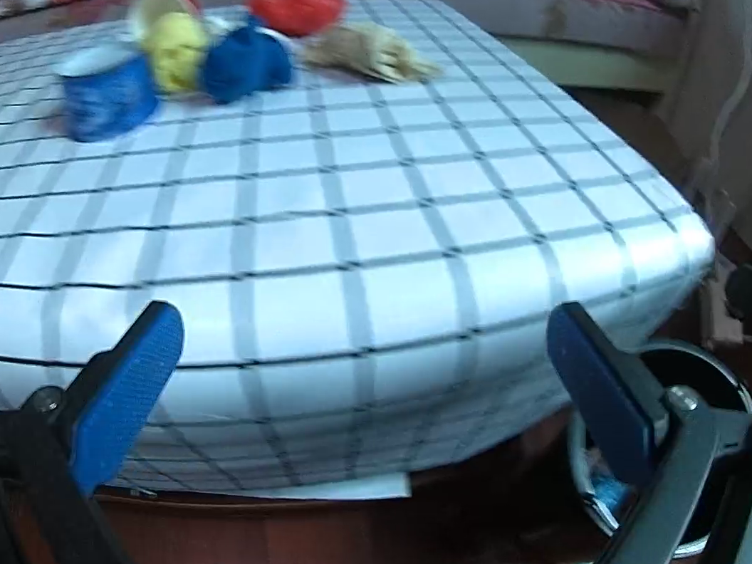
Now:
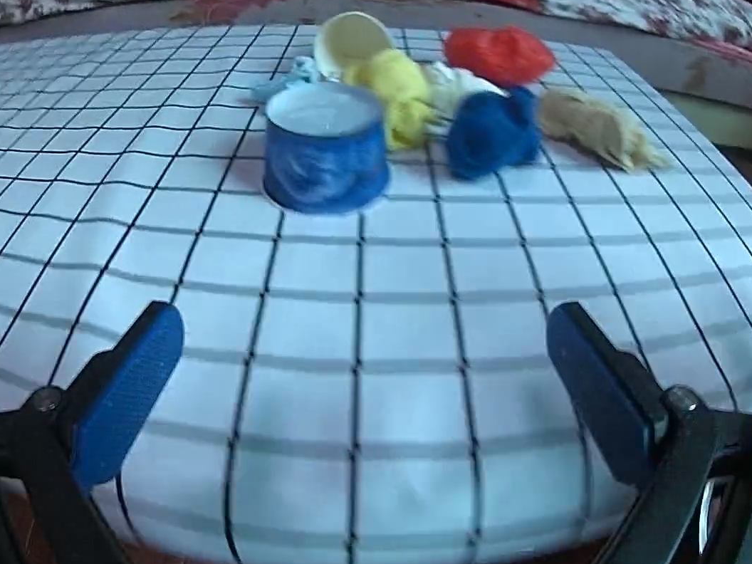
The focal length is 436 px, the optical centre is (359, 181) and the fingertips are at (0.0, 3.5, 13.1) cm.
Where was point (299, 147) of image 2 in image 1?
[72, 87]
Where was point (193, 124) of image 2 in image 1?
[37, 99]
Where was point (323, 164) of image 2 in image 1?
[88, 97]
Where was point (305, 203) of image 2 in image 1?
[85, 133]
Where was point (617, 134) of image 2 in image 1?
[364, 46]
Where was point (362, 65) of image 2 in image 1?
[151, 29]
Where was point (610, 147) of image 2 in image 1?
[366, 62]
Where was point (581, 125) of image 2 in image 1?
[343, 48]
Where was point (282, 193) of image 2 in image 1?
[74, 130]
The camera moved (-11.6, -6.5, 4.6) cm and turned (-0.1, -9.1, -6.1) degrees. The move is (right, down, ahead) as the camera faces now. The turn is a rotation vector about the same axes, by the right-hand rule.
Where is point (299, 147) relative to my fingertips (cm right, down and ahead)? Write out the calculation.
In image 1: (72, 87)
Lens distortion: too large to triangulate
Depth ≈ 23.0 cm
Right of the camera = (x - centre x) · depth / focal length = (299 - 359) · 23.0 / 436 = -3.2 cm
Down from the camera = (y - centre y) · depth / focal length = (147 - 181) · 23.0 / 436 = -1.8 cm
Offset = (right, down, depth) - fingertips = (-3.2, -1.8, 23.0) - (0.0, 3.5, 13.1) = (-3.2, -5.3, 9.9) cm
Between the fingers? no
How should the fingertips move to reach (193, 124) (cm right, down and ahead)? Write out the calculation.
In image 1: (37, 99)
Lens distortion: too large to triangulate
Depth ≈ 33.3 cm
Right of the camera ≈ -13.4 cm
Down from the camera ≈ -4.6 cm
Offset = (right, down, depth) - fingertips = (-13.4, -4.6, 33.3) - (0.0, 3.5, 13.1) = (-13.4, -8.1, 20.2) cm
Between the fingers? no
